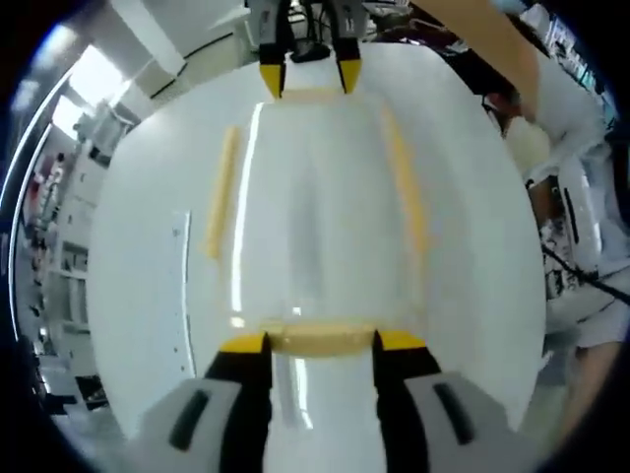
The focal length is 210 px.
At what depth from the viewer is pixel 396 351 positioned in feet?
0.263

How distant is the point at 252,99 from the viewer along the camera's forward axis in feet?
1.164

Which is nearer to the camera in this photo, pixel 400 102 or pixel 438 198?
pixel 438 198

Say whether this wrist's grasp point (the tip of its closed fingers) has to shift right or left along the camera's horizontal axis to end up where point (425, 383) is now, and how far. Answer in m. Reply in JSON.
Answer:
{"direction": "right", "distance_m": 0.041}

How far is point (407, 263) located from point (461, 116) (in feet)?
0.994

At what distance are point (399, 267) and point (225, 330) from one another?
238 mm

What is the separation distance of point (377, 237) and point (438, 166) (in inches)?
6.10

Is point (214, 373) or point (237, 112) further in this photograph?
point (237, 112)

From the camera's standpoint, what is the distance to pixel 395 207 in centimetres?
22.3

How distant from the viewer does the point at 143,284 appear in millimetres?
294

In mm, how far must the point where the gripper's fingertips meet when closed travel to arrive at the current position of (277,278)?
102

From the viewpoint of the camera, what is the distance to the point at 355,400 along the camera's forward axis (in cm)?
19.6

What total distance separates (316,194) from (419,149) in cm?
17.6

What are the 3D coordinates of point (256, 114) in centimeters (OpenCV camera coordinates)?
(-11.7, -23.0, 33.0)

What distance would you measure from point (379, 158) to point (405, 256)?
0.125 meters

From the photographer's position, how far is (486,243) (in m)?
0.212

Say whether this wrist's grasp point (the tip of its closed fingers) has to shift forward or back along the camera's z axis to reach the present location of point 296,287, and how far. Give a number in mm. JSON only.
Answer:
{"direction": "forward", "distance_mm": 86}

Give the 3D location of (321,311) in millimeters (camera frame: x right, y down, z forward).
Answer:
(3, 75, 200)

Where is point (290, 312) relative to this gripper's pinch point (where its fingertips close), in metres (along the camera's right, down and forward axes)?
(-0.026, 0.028, 0.080)

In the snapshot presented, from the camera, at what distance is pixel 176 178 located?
1.104 ft

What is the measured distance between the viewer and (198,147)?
1.137ft

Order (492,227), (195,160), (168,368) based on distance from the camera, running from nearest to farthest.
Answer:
(492,227), (168,368), (195,160)

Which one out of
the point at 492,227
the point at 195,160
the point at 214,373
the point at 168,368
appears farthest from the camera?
the point at 195,160

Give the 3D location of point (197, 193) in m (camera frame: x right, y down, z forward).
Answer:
(-0.212, -0.076, 0.312)

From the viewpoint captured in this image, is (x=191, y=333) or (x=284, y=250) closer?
(x=284, y=250)

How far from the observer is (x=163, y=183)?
13.53 inches

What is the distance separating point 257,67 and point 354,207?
500 mm
